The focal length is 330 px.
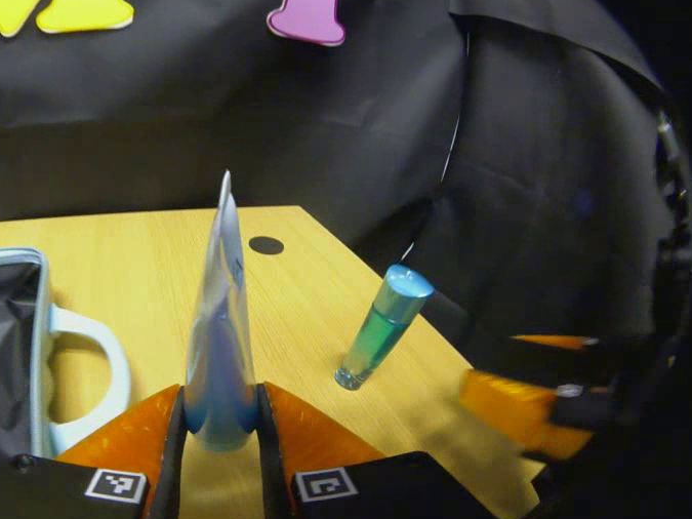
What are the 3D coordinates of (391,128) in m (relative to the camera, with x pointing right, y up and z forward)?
(0.112, 0.297, 0.627)

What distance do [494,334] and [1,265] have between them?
90.6cm

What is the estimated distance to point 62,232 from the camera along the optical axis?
34.0 centimetres

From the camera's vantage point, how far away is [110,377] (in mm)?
204

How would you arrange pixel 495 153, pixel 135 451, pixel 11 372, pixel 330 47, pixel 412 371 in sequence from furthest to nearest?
pixel 495 153 > pixel 330 47 > pixel 412 371 > pixel 11 372 > pixel 135 451

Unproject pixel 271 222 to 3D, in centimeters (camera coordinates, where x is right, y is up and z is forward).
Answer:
(-12.7, 7.3, 54.5)

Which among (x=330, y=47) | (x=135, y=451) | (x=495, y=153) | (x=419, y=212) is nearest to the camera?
(x=135, y=451)

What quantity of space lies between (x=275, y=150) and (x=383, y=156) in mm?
244

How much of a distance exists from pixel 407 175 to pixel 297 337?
520 mm

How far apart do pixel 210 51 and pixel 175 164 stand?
0.218 metres

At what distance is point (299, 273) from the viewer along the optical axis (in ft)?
1.448

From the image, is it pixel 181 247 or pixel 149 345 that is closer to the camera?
pixel 149 345

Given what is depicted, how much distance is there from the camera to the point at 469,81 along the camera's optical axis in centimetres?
64.3

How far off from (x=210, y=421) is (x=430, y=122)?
0.728 metres

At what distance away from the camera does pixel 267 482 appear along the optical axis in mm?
72

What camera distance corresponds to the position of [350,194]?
2.209ft

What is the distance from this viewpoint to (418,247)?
2.640 ft

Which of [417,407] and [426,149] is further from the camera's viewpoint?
[426,149]

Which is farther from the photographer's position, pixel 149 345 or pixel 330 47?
pixel 330 47

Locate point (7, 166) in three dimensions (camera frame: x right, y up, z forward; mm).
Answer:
(-475, 161, 260)

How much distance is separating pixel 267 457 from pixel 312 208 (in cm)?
59.4

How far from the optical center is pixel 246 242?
46.4 cm

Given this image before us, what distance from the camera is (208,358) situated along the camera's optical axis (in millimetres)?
96
